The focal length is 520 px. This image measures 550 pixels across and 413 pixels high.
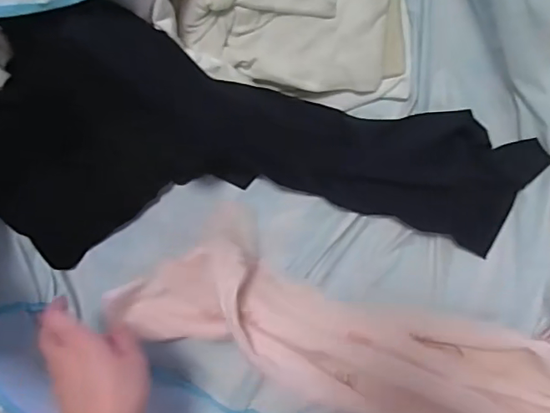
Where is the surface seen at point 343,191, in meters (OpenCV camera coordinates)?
(0.073, -0.016, 0.549)

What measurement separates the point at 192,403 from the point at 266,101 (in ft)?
1.08

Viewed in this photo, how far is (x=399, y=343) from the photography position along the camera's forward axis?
53.4 centimetres

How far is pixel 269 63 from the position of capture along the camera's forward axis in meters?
0.51

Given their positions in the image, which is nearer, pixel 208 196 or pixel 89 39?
pixel 89 39

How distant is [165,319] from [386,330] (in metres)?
0.23

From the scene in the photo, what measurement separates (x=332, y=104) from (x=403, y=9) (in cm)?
11.5

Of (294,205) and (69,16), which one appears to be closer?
(69,16)

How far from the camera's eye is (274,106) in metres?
0.51

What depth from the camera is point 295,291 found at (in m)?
0.56

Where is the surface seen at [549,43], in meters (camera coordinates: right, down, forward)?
(0.278, -0.164, 0.515)

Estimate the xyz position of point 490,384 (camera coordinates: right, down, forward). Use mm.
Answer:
(221, 182, 532)

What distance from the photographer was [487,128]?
55.0cm

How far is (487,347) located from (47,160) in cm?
49.5

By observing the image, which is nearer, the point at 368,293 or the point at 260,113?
the point at 260,113

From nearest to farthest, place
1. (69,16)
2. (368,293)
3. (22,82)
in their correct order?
(69,16), (22,82), (368,293)

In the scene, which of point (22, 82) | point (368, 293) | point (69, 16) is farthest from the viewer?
point (368, 293)

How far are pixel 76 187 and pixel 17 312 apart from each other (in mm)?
151

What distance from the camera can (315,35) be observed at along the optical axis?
49.8 centimetres

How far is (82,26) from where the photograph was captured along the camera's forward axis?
451 millimetres

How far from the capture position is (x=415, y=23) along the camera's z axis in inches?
20.21

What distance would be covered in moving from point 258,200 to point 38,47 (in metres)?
0.26

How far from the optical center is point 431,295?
0.56 metres
